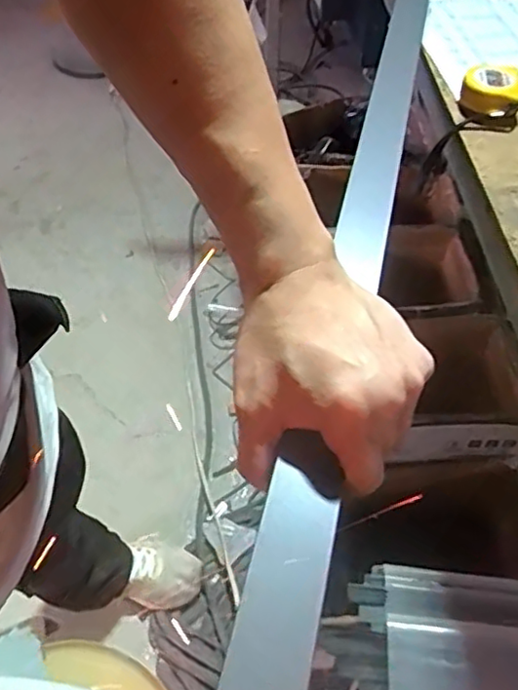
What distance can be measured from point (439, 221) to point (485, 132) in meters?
0.527

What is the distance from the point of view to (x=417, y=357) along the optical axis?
326mm

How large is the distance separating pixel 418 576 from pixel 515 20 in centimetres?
75.2

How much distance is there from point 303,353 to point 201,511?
3.595ft

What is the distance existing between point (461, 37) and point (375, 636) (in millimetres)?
762

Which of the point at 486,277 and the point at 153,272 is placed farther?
the point at 153,272

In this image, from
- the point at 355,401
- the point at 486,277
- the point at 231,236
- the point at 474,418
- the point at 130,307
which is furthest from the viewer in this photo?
the point at 130,307

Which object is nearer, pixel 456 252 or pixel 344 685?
pixel 344 685

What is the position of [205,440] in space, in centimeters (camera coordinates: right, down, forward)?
(-12.4, 21.7, 143.1)

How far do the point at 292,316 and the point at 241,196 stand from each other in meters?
0.069

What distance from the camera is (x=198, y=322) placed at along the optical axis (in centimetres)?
165.0

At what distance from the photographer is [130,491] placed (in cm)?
135.5

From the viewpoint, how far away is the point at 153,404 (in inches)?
58.28

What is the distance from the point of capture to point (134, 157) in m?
2.217

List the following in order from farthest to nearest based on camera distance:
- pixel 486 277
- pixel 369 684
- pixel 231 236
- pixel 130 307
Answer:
1. pixel 130 307
2. pixel 486 277
3. pixel 369 684
4. pixel 231 236

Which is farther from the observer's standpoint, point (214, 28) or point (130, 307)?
point (130, 307)

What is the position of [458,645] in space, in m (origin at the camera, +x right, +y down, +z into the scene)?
(0.219, 0.327, 0.719)

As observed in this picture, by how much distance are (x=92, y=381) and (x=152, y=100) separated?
1270mm

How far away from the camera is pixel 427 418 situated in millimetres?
905

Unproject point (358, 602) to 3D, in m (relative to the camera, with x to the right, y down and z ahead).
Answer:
(0.118, 0.306, 0.775)

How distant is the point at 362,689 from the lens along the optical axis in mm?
715

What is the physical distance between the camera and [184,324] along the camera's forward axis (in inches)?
64.49

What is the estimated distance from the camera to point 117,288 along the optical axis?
1.829 metres
